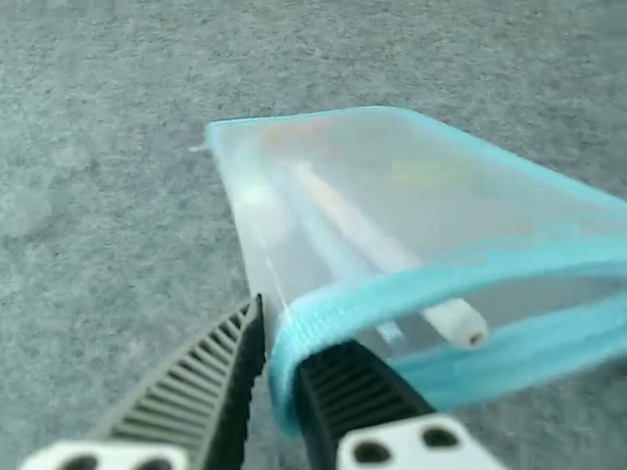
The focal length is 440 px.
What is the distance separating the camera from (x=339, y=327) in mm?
101

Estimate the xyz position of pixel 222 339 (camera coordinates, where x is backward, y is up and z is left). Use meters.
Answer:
(-0.107, -0.024, 0.022)

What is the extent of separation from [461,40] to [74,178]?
251 millimetres

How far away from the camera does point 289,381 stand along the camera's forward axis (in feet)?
0.336

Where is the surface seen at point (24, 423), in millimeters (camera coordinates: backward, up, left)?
(-187, -78, 122)

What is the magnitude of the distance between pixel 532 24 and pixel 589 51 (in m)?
0.040

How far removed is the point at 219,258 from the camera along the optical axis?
0.221 metres

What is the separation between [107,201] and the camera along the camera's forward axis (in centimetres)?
23.8

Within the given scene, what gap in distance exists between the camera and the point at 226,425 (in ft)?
0.285

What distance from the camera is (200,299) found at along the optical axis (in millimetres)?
211

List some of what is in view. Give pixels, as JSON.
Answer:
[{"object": "white pen", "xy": [393, 259]}, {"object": "pouch", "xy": [393, 206]}]

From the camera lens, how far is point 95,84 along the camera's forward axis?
0.917 feet

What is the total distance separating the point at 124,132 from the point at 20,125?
0.063 meters

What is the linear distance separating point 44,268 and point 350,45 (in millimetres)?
223

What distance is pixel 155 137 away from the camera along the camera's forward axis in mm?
258

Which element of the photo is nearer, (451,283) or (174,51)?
(451,283)

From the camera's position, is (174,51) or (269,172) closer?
(269,172)

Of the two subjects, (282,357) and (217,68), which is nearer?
(282,357)
